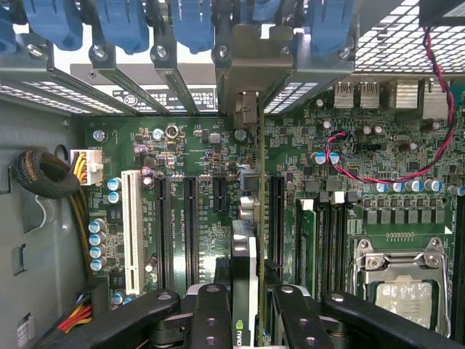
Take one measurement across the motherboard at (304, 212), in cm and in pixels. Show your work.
True size ≈ 27.2 cm
Endpoints: (89, 201), (454, 220)
Apparent size = √((454 - 89)² + (220 - 201)²) = 365 px
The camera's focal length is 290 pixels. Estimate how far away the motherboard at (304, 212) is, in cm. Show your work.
Depth = focal length · true size / apparent size = 290 · 27.2 / 365 = 21.6 cm
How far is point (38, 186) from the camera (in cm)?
14.2
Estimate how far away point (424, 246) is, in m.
0.21
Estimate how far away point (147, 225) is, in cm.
20.7
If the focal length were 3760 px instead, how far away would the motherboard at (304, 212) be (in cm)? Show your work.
Depth = focal length · true size / apparent size = 3760 · 27.2 / 365 = 280.2 cm
